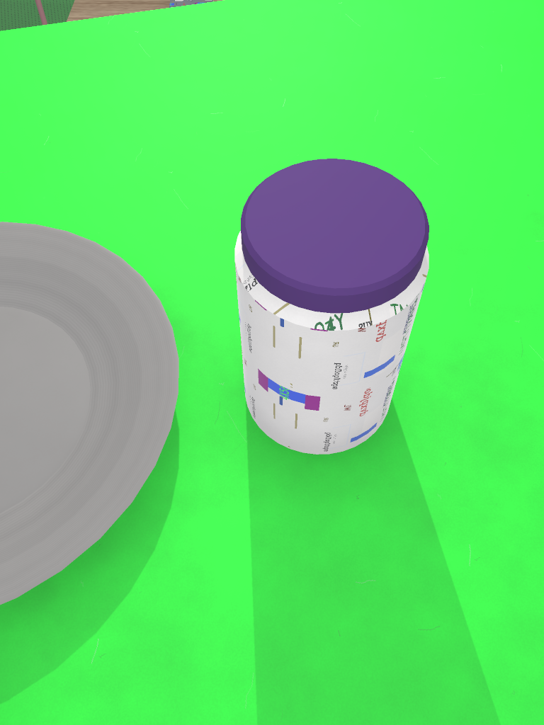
range to the jar near 327,299 - 258 millimetres
the jar near 327,299 width - 79 millimetres
